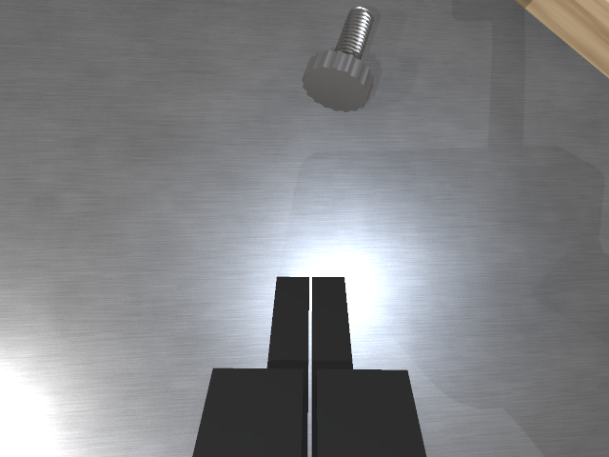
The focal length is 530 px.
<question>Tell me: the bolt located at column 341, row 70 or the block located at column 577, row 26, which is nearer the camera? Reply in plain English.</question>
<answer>When the bolt located at column 341, row 70 and the block located at column 577, row 26 are compared by distance to the camera, the closer is the bolt.</answer>
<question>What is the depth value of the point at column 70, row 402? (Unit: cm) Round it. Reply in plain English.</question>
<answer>The distance from the camera to the point at column 70, row 402 is 24 centimetres.</answer>
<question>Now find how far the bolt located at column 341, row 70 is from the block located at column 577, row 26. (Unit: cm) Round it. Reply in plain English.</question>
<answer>The real-world distance between the block located at column 577, row 26 and the bolt located at column 341, row 70 is approximately 17 centimetres.</answer>
